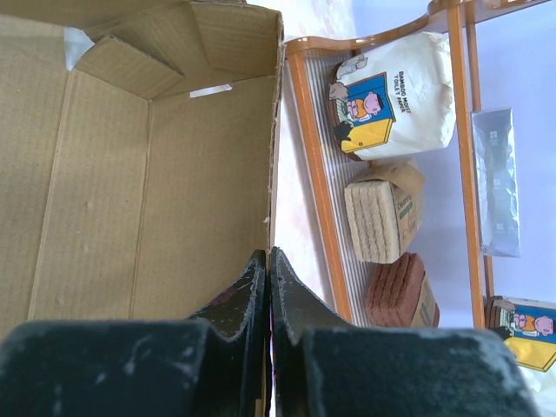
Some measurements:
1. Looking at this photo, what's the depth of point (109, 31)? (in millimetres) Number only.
177
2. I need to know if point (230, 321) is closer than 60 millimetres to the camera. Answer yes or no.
no
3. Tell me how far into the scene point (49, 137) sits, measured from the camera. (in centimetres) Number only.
17.2
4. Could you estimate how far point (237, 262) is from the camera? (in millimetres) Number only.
188
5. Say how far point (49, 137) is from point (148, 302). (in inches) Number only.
4.1
